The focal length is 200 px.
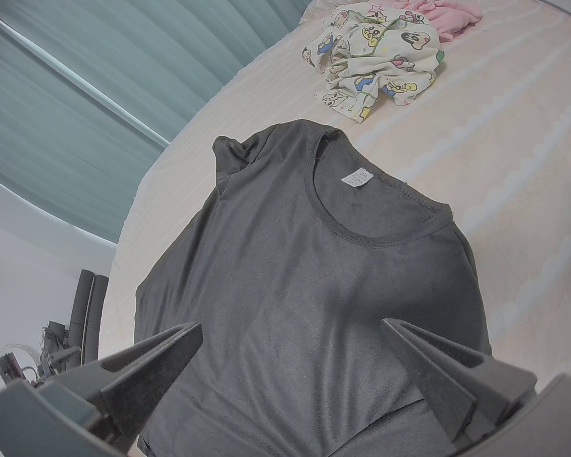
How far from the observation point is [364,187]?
0.650 feet

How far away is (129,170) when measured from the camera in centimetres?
144.3

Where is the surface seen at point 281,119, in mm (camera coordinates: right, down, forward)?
(-8, -217, 361)

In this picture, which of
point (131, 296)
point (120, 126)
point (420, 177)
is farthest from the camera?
point (120, 126)

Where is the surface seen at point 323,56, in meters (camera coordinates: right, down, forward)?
(0.075, -0.342, 0.307)

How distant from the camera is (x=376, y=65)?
211 millimetres

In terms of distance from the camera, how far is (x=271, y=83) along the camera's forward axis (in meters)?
0.50

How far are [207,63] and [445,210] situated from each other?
5.260 ft

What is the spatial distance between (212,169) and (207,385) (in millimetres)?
437

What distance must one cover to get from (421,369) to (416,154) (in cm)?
20.1

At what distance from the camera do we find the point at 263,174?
302 mm

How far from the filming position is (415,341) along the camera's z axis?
0.06 metres

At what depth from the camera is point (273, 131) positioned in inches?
12.69

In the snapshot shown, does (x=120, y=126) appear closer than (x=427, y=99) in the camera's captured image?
No

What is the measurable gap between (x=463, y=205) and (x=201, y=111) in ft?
3.98

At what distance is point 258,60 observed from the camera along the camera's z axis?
2.647 ft

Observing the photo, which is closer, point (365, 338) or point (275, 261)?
point (365, 338)

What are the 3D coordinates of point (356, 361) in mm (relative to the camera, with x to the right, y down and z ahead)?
(57, 106, 133)

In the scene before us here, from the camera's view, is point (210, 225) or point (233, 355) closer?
point (233, 355)

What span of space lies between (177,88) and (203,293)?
153.4 cm

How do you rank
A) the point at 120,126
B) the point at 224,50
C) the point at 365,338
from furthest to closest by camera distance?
the point at 120,126, the point at 224,50, the point at 365,338

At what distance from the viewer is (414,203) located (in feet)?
0.53

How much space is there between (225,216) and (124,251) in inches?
31.05
